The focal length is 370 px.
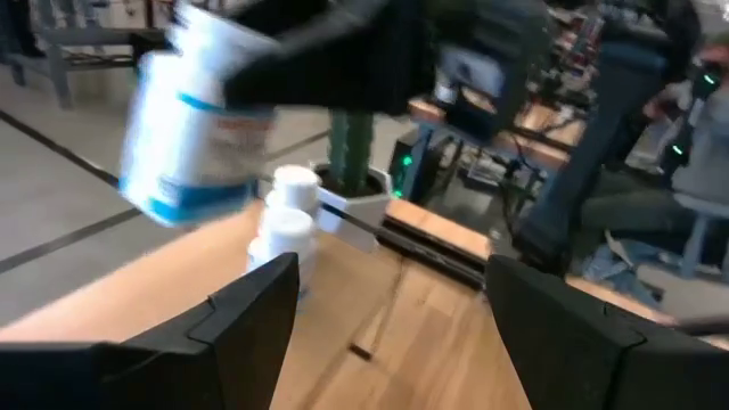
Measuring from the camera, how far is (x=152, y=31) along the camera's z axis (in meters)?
2.804

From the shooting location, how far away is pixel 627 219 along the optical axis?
5.076ft

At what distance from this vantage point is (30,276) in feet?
4.708

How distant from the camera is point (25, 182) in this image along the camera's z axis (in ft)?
6.237

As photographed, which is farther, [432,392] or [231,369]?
[432,392]

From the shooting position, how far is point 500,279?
97 mm

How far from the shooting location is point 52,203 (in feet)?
5.956

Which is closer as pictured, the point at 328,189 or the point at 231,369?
the point at 231,369

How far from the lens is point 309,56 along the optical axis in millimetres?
152

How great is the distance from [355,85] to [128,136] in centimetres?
292.4

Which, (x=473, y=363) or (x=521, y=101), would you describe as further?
(x=473, y=363)

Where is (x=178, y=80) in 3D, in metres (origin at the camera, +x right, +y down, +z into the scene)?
(-0.067, -0.045, 0.130)

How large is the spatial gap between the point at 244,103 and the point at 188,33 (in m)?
0.030

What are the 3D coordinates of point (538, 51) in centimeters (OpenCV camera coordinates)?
(6.7, -6.1, 14.4)

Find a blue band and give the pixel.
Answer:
(203, 204)

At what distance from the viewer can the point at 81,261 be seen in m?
1.553

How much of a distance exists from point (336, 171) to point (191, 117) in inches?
16.25

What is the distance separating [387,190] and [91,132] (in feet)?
8.973
